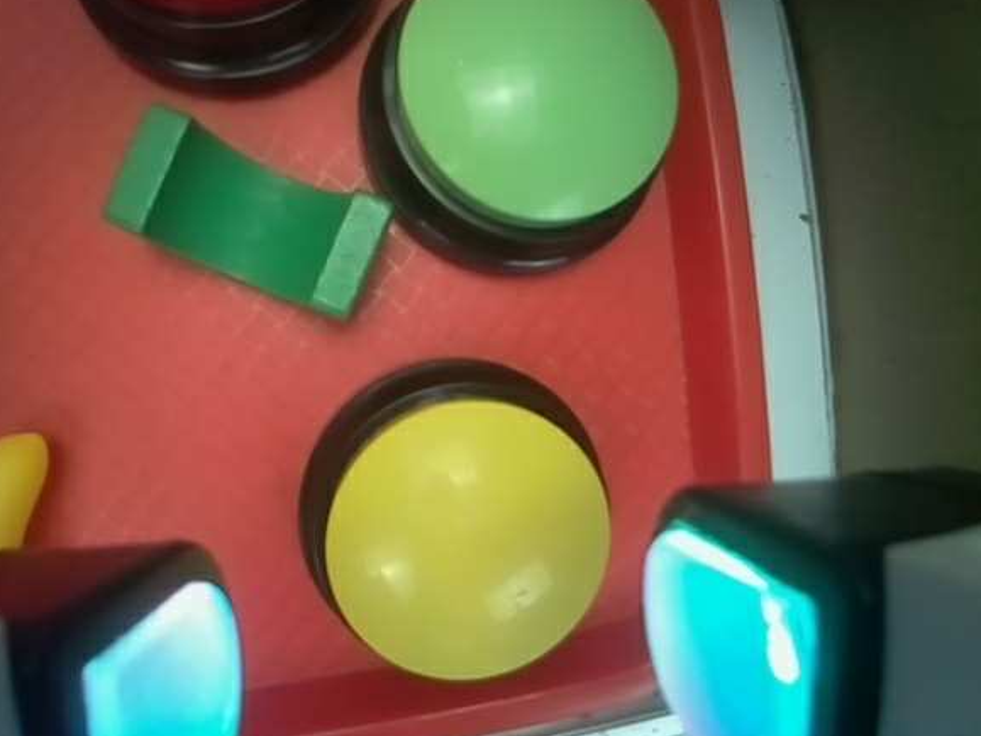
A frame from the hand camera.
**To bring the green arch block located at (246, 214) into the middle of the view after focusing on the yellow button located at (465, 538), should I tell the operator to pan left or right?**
left

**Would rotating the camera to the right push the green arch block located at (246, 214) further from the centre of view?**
yes

